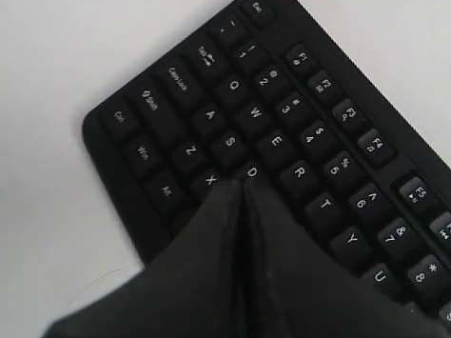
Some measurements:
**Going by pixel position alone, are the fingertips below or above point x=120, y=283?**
above

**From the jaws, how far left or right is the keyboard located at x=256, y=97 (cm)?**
right 1.1 cm

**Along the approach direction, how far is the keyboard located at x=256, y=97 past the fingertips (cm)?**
12.7 cm

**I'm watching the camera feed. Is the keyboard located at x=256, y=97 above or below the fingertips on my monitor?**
above

